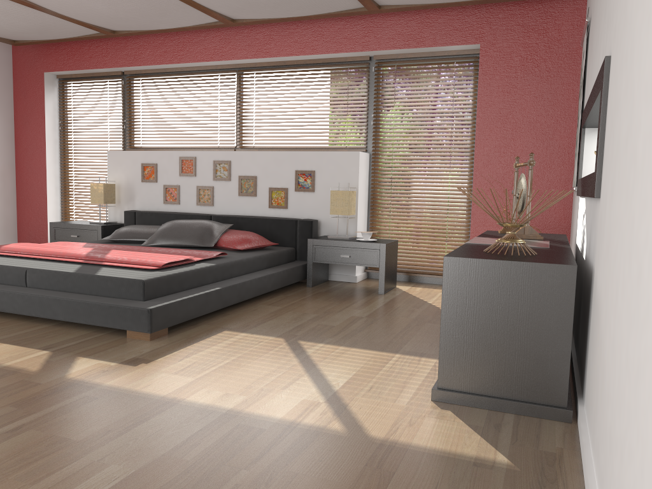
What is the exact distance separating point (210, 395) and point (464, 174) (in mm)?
3438

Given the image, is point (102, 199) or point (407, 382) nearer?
point (407, 382)

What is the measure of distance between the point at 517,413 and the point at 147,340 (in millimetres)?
1966

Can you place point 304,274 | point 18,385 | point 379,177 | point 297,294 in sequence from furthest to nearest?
point 379,177
point 304,274
point 297,294
point 18,385

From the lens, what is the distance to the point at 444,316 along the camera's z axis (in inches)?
91.5

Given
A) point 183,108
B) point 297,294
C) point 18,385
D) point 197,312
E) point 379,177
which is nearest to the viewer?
point 18,385

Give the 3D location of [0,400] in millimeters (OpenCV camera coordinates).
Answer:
(-1287, 616, 2235)

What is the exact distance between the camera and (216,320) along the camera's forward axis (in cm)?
363

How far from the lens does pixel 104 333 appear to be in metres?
3.24

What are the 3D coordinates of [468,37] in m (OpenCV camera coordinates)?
(1.21, -1.75, 4.77)

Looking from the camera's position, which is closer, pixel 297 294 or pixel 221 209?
pixel 297 294

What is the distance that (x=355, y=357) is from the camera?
2.92 metres

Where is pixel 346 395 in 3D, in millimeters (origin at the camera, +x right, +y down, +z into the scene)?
(85, 637, 2390)

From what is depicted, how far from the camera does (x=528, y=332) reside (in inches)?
86.9

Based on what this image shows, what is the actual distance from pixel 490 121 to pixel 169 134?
134 inches

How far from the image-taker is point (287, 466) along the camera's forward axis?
5.81ft

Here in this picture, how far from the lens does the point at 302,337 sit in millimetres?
3275

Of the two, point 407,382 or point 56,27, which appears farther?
point 56,27

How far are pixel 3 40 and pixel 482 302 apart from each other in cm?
617

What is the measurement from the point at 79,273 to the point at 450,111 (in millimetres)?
3354

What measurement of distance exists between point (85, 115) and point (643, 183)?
6.69 metres

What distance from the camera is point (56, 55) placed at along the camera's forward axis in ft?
21.1

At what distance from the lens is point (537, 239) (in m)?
3.23
